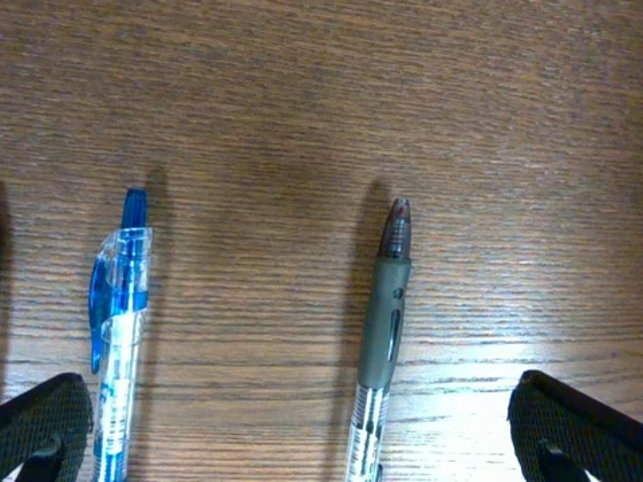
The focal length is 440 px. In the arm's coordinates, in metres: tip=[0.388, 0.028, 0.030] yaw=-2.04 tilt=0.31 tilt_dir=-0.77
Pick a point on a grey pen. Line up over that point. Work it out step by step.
Grey pen: at (385, 309)
Where the gripper would land: (292, 330)
Offset right in the picture ≈ 0.027 m
Offset up in the picture ≈ 0.009 m
Picture right, in the arm's axes = (cos(yaw), sin(yaw)) = (cos(-2.04), sin(-2.04)) = (-0.452, -0.892)
Picture up, in the arm's axes = (-sin(yaw), cos(yaw)) = (0.892, -0.452)
Move = offset right * picture right + offset up * picture up = 0.027 * (-0.452, -0.892) + 0.009 * (0.892, -0.452) = (-0.004, -0.028) m
Goal = tip + move = (0.388, 0.028) + (-0.004, -0.028) = (0.384, 0.000) m
Distance to move = sqrt((-0.004)^2 + (-0.028)^2) = 0.028 m
Lined up before the move (within 0.02 m)? 0.028 >= 0.02, so no
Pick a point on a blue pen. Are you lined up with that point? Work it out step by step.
Blue pen: at (121, 272)
Where the gripper would land: (292, 330)
Offset right in the picture ≈ -0.047 m
Offset up in the picture ≈ 0.021 m
Picture right, in the arm's axes = (cos(yaw), sin(yaw)) = (cos(-2.04), sin(-2.04)) = (-0.452, -0.892)
Picture up, in the arm's axes = (-sin(yaw), cos(yaw)) = (0.892, -0.452)
Move = offset right * picture right + offset up * picture up = -0.047 * (-0.452, -0.892) + 0.021 * (0.892, -0.452) = (0.040, 0.032) m
Goal = tip + move = (0.388, 0.028) + (0.040, 0.032) = (0.428, 0.060) m
Distance to move = sqrt(0.040^2 + 0.032^2) = 0.051 m
Lined up (within 0.02 m)? 0.051 >= 0.02, so no
